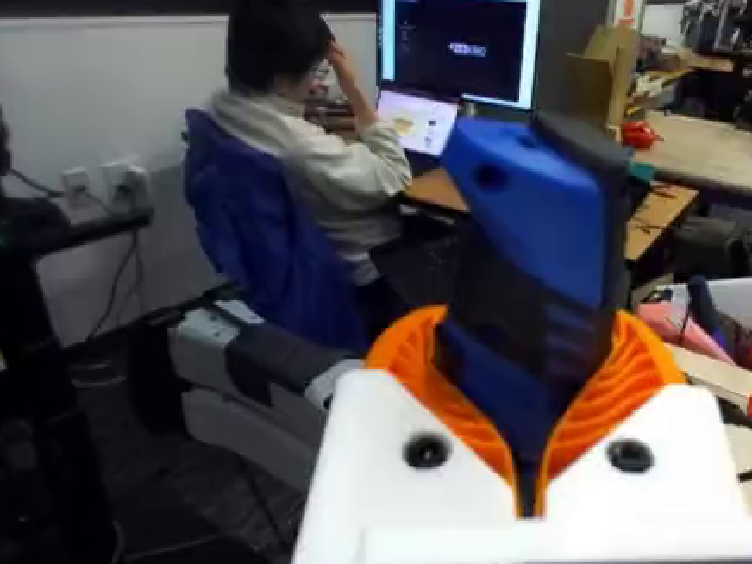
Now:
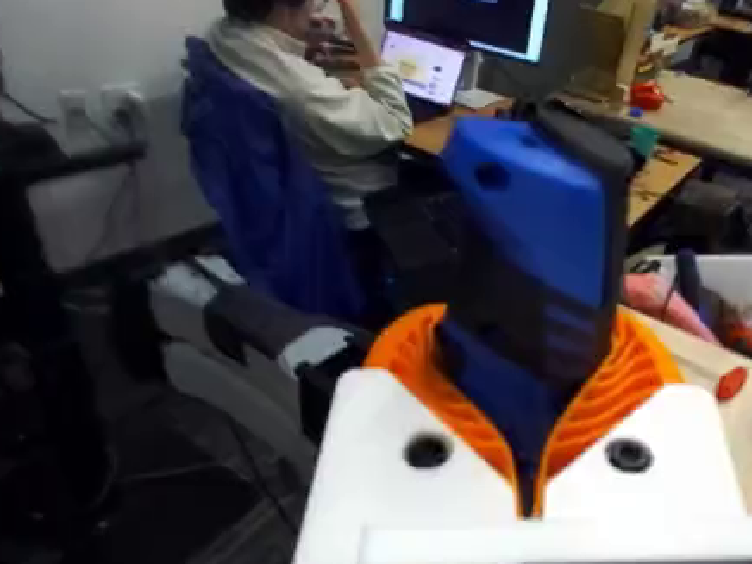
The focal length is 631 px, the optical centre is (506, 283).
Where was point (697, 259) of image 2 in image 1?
[709, 284]
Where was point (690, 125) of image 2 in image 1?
[683, 160]
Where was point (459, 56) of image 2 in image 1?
[453, 109]
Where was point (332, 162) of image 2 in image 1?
[336, 218]
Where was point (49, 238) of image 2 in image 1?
[53, 315]
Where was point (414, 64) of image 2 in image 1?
[410, 120]
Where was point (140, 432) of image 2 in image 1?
[150, 506]
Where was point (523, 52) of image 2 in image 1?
[515, 101]
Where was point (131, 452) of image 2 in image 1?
[141, 528]
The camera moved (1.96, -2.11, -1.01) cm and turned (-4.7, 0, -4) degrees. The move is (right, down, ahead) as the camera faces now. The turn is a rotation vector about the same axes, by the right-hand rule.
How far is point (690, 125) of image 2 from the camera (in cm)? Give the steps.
Same point in image 1: (683, 160)
Lens distortion: small
Corrected for the turn = (683, 160) rotated by (4.7, 0, 4) degrees = (696, 118)
Shift in y = 118 - 125 = -7 px, too small to triangulate
Estimated depth ≈ 231.9 cm
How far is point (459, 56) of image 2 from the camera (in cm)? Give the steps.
Same point in image 1: (453, 109)
Lens distortion: small
Corrected for the turn = (453, 109) rotated by (4.7, 0, 4) degrees = (466, 49)
Shift in x = 466 - 459 = 7 px, too small to triangulate
Estimated depth ≈ 195.6 cm
